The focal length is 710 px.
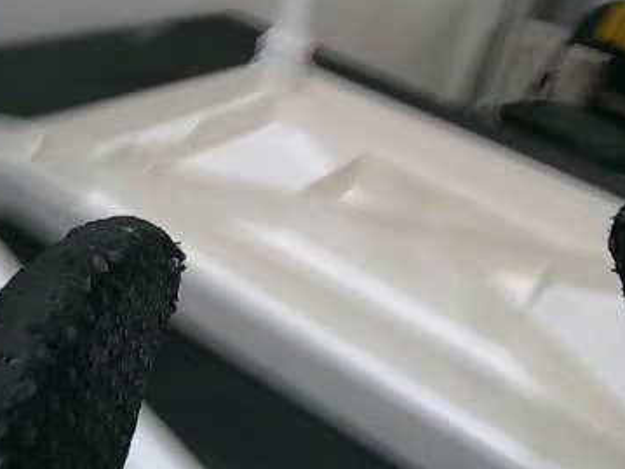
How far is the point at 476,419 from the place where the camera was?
326 mm

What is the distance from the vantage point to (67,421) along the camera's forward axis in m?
0.069

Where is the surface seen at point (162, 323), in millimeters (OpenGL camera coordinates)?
(-20, -12, -96)

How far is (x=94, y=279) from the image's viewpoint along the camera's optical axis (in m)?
0.077

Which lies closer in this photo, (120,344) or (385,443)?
(120,344)

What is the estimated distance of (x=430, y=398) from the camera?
0.331 m

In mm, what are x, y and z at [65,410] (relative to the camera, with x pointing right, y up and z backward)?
(-23, -16, -68)

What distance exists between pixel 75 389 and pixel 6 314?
0.010m

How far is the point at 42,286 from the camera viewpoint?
7.5cm

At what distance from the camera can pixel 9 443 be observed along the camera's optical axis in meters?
0.061

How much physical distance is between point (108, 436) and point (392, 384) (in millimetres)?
270

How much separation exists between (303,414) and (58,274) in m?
0.291

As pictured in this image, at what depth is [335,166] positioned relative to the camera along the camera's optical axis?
537 millimetres

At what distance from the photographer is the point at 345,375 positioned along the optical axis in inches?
13.52

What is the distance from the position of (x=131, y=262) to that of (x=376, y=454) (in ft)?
0.918

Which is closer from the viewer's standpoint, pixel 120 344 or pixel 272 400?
pixel 120 344

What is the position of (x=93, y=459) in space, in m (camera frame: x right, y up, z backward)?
(-0.022, -0.022, -0.074)

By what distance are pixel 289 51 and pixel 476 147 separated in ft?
0.634

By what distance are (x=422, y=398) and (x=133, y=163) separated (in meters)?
0.247

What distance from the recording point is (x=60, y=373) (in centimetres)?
6.8
